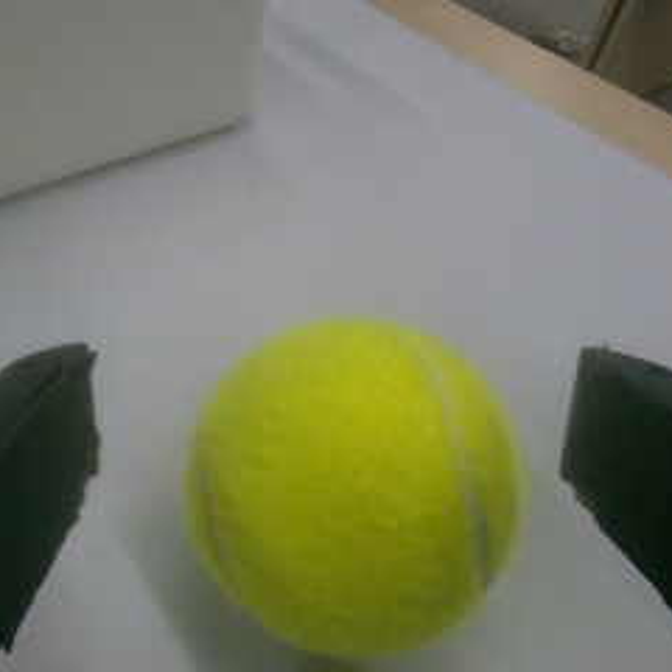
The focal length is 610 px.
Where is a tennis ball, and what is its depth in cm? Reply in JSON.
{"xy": [354, 471], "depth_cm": 9.7}
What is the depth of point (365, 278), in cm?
21.2
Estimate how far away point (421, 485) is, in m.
0.098
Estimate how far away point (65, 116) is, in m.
0.212
